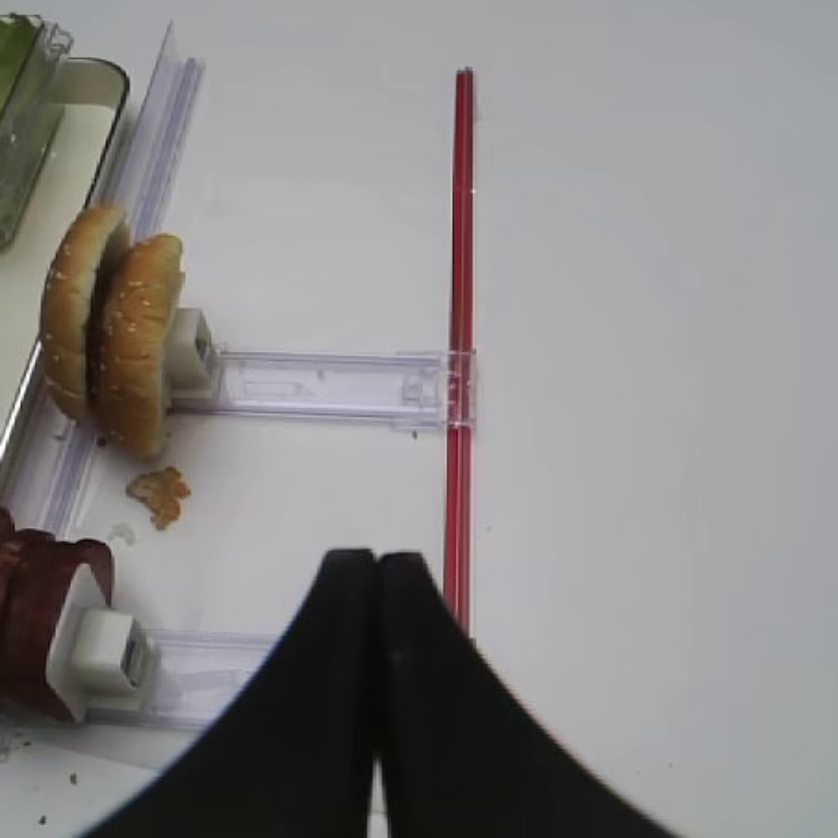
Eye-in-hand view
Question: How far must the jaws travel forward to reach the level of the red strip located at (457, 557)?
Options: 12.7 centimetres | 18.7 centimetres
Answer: 18.7 centimetres

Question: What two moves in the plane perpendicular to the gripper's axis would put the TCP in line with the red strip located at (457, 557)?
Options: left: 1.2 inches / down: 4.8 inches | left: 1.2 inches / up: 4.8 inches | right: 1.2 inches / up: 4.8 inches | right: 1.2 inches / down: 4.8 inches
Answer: right: 1.2 inches / down: 4.8 inches

